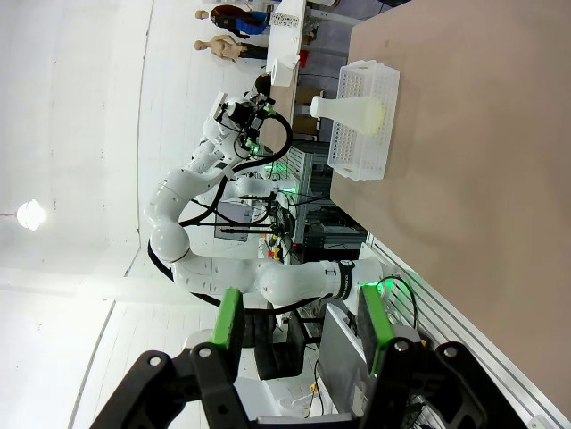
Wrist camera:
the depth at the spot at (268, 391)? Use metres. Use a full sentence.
The distance between the lens and the spot at (268, 391) is 1.397 metres.
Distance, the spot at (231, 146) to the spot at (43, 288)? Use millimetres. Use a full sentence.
Between the spot at (231, 146) and the spot at (43, 288), the distance is 4283 millimetres.
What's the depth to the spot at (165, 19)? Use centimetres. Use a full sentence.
The spot at (165, 19) lies at roughly 405.3 centimetres from the camera.
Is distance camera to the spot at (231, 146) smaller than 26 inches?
no
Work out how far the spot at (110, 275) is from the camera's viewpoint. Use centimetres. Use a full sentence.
From where the picture was taken, the spot at (110, 275) is about 419.5 centimetres away.
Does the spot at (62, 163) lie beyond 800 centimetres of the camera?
no
